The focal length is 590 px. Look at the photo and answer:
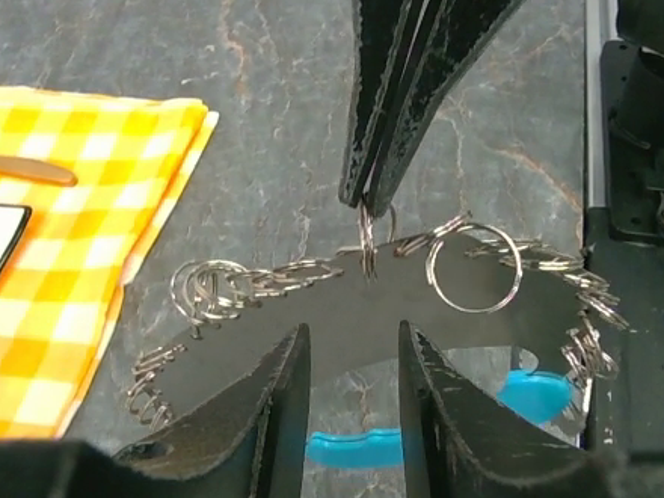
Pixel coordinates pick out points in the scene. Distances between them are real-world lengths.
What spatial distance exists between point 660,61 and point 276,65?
29.3 centimetres

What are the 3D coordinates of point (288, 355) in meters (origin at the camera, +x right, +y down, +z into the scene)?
(-0.009, 0.022, 0.121)

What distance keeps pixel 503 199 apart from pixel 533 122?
0.080m

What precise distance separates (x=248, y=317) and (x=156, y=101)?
35.3 cm

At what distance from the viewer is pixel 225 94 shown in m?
0.489

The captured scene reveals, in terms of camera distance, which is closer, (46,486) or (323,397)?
(46,486)

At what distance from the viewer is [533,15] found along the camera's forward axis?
1.682ft

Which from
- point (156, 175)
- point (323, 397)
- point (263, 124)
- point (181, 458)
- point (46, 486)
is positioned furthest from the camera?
point (263, 124)

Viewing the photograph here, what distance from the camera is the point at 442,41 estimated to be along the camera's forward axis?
10.7 cm

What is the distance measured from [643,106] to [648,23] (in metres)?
0.066

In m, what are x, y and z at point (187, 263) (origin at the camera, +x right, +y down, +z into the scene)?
(-0.093, 0.010, 0.389)

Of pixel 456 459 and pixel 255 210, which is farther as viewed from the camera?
pixel 255 210

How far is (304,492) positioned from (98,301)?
170 mm

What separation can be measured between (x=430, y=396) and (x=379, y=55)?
0.209 ft

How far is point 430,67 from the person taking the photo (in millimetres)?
112

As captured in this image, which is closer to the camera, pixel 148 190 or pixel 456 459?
pixel 456 459

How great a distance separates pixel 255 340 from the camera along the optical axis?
183 mm

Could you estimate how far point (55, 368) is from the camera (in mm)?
345

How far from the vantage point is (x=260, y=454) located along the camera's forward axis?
0.079m

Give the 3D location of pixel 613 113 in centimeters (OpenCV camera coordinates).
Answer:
(20.0, -9.6, 41.1)

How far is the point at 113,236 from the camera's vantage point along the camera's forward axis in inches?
15.36

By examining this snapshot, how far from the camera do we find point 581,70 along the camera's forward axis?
464 millimetres

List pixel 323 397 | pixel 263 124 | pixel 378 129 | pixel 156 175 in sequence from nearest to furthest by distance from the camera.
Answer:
pixel 378 129
pixel 323 397
pixel 156 175
pixel 263 124
